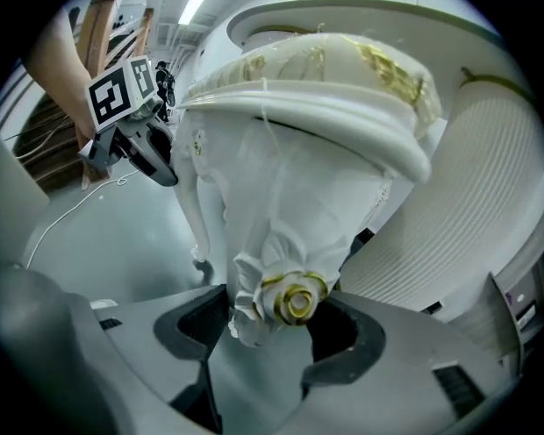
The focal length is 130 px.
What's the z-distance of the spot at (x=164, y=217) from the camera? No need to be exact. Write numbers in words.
Forty-five centimetres.
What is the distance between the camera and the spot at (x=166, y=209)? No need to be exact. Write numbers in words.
Forty-eight centimetres.
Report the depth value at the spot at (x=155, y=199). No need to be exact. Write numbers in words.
Fifty centimetres.
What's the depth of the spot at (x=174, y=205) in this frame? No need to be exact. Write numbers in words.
Fifty-one centimetres.
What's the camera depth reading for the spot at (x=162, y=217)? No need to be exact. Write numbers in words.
Forty-five centimetres.
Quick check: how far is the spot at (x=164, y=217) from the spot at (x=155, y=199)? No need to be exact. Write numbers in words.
Fifteen centimetres.
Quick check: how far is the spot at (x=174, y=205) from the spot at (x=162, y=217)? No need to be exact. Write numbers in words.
Eight centimetres.
